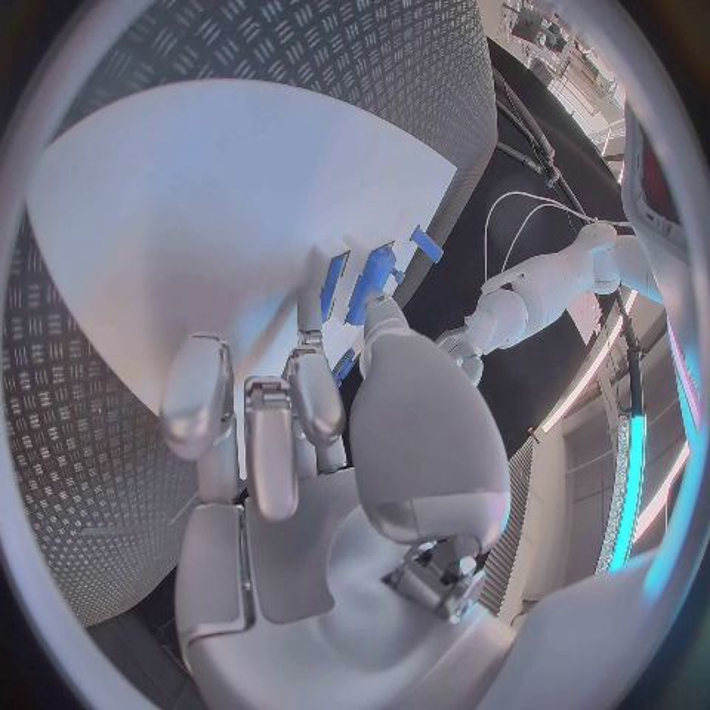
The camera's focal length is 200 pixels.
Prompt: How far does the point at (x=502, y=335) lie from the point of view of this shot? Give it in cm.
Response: 28.0cm

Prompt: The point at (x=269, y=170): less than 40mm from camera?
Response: No

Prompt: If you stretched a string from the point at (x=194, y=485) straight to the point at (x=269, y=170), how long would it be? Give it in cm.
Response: 24.1cm

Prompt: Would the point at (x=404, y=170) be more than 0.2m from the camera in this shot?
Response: No

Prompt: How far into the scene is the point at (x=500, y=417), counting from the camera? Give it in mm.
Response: 950mm

